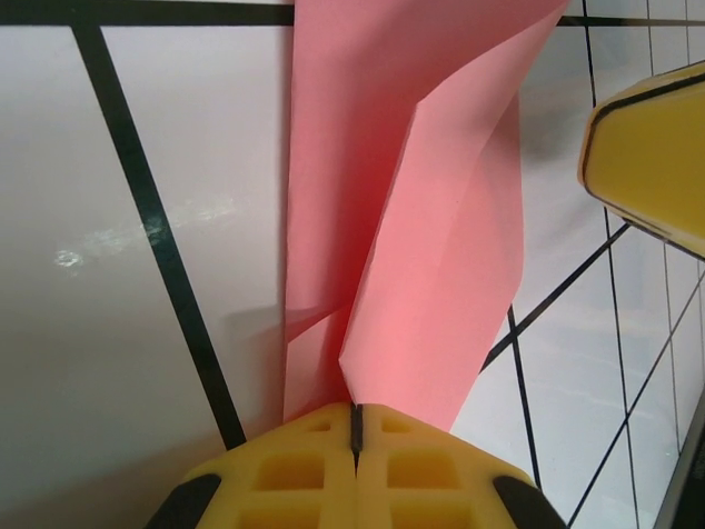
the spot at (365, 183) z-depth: 9.5 centimeters
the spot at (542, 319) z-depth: 16.4 centimeters
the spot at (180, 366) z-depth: 7.2 centimeters
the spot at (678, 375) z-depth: 32.0 centimeters
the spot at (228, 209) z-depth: 7.8 centimeters
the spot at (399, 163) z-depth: 9.8 centimeters
